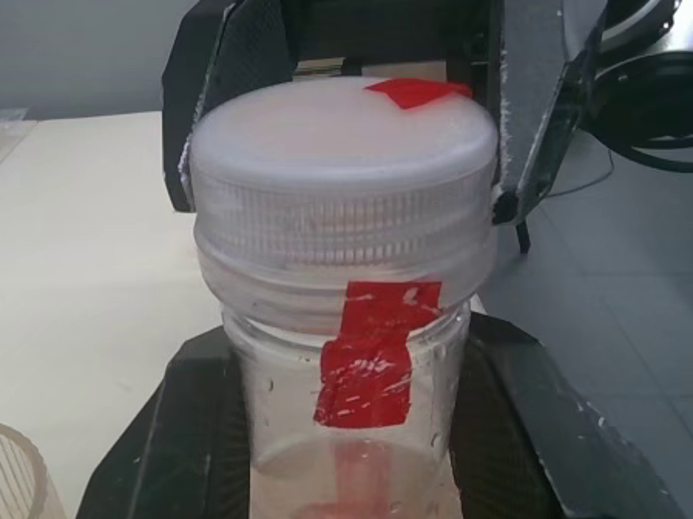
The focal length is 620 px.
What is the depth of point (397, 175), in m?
0.060
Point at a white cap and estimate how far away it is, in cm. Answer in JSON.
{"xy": [327, 186], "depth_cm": 6.3}
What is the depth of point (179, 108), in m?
0.092
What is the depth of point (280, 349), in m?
0.070
